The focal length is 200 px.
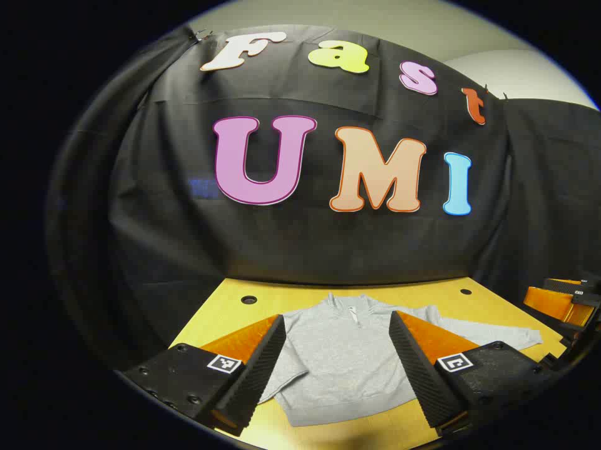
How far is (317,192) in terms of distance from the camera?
1.881ft

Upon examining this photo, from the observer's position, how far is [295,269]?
0.643 meters

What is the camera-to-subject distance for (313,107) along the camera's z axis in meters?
0.510

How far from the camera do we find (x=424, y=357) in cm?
6.3

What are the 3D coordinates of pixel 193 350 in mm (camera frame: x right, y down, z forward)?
(-58, 69, 70)

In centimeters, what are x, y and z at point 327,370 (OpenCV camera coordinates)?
(3.5, 32.1, 28.8)

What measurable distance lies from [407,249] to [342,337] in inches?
16.13

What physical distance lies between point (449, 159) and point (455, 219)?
264mm

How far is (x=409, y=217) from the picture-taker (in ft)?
1.927

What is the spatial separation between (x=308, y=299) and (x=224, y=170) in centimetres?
51.5

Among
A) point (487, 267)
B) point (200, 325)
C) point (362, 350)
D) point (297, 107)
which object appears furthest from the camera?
point (487, 267)

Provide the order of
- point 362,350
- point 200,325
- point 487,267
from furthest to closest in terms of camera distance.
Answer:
1. point 487,267
2. point 200,325
3. point 362,350

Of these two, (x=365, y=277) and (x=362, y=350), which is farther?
(x=365, y=277)

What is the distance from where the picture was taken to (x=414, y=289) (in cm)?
60.4

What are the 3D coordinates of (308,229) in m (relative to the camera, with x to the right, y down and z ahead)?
(0.023, 0.016, 0.605)

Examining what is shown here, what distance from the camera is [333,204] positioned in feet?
1.902

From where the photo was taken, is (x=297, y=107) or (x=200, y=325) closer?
(x=200, y=325)

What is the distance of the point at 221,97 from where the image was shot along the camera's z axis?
1.634 ft

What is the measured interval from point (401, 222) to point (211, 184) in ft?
2.049

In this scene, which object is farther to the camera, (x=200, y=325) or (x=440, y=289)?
(x=440, y=289)

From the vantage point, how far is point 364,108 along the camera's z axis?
0.512 meters

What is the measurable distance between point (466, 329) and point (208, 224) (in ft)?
2.738

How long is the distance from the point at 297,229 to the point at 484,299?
0.746 meters
